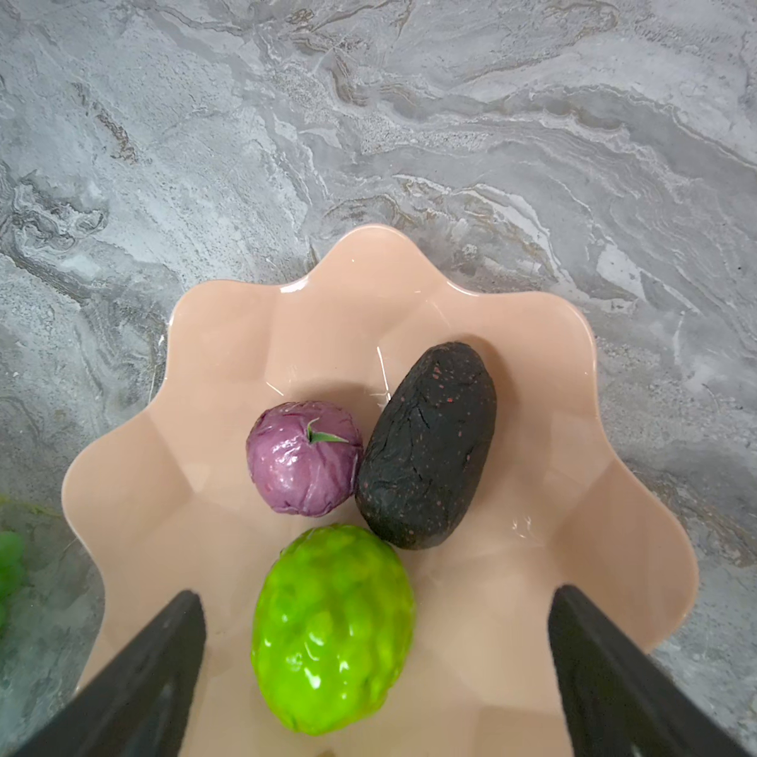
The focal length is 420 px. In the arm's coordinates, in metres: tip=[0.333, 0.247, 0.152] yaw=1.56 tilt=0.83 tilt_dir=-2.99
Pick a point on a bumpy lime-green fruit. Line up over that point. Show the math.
Bumpy lime-green fruit: pixel (335, 600)
Where the gripper would land: (404, 577)
Offset right in the picture: about -0.024 m
Offset up in the picture: about -0.005 m
Picture right, in the arm's axes = (cos(yaw), sin(yaw)) = (cos(1.56), sin(1.56)) = (0.011, 1.000)
Picture up, in the arm's axes = (-sin(yaw), cos(yaw)) = (-1.000, 0.011)
Move = offset right * picture right + offset up * picture up = -0.024 * (0.011, 1.000) + (-0.005) * (-1.000, 0.011) = (0.005, -0.024) m
Goal = tip + move = (0.333, 0.247) + (0.005, -0.024) = (0.338, 0.223) m
Distance to move = sqrt(0.005^2 + (-0.024)^2) = 0.025 m
Lined up before moving (within 0.02 m)? 0.025 >= 0.02, so no
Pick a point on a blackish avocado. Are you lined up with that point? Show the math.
Blackish avocado: pixel (428, 445)
Where the gripper would land: (404, 577)
Offset right in the picture: about 0.012 m
Offset up in the picture: about 0.048 m
Picture right, in the arm's axes = (cos(yaw), sin(yaw)) = (cos(1.56), sin(1.56)) = (0.011, 1.000)
Picture up, in the arm's axes = (-sin(yaw), cos(yaw)) = (-1.000, 0.011)
Move = offset right * picture right + offset up * picture up = 0.012 * (0.011, 1.000) + 0.048 * (-1.000, 0.011) = (-0.048, 0.013) m
Goal = tip + move = (0.333, 0.247) + (-0.048, 0.013) = (0.285, 0.260) m
Distance to move = sqrt((-0.048)^2 + 0.013^2) = 0.050 m
Lined up (within 0.02 m)? 0.050 >= 0.02, so no
